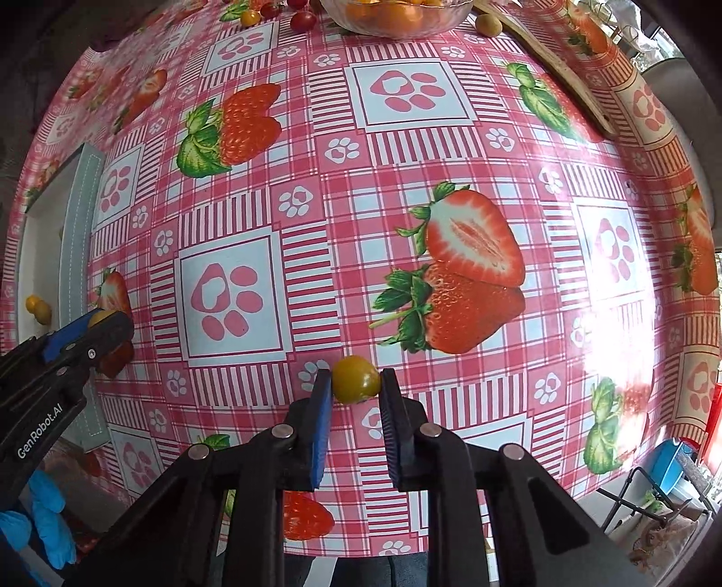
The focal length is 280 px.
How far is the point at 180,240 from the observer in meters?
0.149

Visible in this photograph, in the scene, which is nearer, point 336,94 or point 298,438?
point 298,438

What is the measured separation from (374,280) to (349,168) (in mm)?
64

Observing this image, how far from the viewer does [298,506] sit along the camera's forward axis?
13.6 cm

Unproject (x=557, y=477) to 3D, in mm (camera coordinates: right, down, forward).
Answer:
(133, 111, 118)

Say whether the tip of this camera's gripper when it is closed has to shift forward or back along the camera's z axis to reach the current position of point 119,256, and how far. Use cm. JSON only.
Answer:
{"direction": "forward", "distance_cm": 2.7}

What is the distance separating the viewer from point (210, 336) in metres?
0.145

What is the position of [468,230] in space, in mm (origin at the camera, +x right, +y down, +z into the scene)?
(59, -40, 131)

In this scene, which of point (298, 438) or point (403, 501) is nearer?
point (298, 438)

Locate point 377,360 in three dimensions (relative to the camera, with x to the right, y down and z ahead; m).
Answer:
(0.011, 0.026, 0.135)

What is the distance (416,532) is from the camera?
0.125 meters

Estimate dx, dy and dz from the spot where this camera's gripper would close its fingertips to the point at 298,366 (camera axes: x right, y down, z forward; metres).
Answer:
(-0.030, -0.007, 0.010)

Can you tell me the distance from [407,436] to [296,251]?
0.104 m

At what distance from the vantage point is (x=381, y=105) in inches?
5.43

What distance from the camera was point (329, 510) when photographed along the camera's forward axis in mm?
134

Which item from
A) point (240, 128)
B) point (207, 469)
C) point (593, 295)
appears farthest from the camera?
point (240, 128)

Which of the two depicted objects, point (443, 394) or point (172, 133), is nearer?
point (443, 394)

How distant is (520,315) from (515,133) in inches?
4.55

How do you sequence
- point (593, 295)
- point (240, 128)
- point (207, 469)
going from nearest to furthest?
point (207, 469), point (593, 295), point (240, 128)

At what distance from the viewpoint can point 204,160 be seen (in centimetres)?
14.9

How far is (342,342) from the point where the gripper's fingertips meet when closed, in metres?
0.022

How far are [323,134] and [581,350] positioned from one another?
199mm

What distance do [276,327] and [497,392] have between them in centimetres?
12.1

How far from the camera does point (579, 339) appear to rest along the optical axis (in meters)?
0.123

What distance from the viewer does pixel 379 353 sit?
0.443 feet

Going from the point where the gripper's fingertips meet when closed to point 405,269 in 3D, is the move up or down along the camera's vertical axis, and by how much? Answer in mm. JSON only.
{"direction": "up", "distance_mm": 56}
